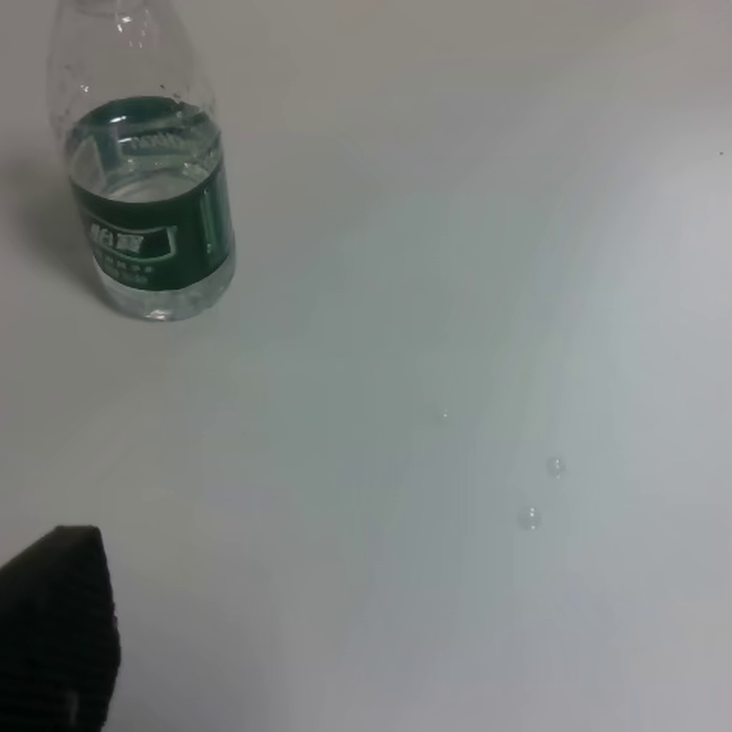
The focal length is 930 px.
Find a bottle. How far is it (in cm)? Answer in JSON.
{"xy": [131, 99], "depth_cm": 33.5}
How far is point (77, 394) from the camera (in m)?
0.385
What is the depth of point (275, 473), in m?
0.372
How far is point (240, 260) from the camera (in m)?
0.439
